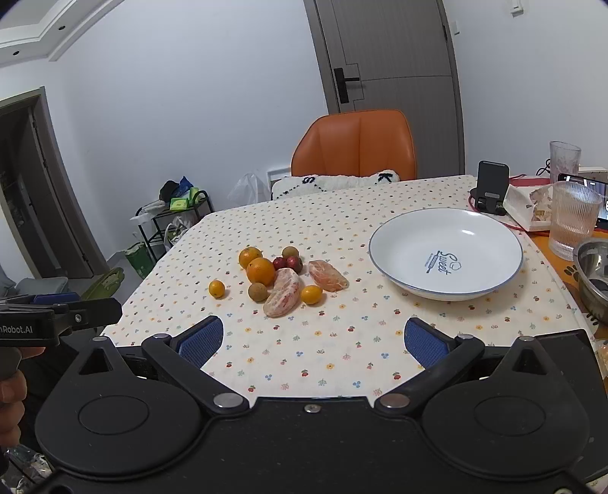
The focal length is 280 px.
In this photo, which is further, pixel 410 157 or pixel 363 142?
pixel 363 142

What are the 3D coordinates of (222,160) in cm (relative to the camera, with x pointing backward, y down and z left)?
(-189.7, -64.3, 64.8)

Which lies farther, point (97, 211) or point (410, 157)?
point (97, 211)

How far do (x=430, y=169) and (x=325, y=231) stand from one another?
5.185ft

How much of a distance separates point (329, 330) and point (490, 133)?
58.87 inches

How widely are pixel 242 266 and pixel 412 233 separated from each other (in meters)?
0.27

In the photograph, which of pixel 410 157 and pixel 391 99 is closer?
pixel 410 157

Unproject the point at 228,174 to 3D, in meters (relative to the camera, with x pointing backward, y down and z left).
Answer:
(-1.949, -0.551, 0.611)

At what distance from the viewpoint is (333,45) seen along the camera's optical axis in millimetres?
1418

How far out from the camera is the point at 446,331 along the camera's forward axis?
264 millimetres

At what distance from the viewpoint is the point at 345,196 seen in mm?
640

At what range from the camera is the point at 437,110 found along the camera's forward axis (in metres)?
1.56

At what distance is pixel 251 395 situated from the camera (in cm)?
24.9

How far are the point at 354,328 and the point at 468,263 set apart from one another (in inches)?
7.11

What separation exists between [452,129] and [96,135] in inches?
112.03

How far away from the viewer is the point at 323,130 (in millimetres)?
980

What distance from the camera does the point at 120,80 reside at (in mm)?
1556

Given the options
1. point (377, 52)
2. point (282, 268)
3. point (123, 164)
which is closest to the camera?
point (282, 268)

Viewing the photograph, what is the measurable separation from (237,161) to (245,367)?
184.2 centimetres

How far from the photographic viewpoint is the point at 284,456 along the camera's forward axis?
0.04 metres

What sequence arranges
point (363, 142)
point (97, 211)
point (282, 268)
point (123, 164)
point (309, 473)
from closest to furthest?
point (309, 473) < point (282, 268) < point (363, 142) < point (123, 164) < point (97, 211)

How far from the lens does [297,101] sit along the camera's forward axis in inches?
64.86

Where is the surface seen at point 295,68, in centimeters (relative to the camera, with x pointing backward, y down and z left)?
(-153.1, -115.1, 10.7)
